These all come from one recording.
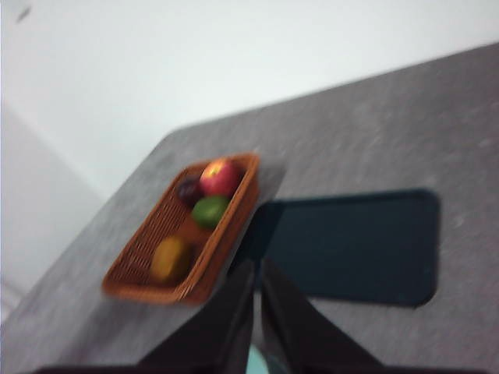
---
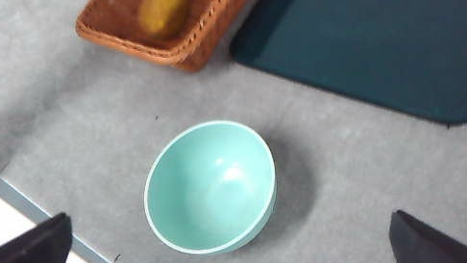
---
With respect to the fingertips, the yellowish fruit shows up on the left side of the frame.
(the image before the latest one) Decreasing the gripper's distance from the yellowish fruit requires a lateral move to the left.
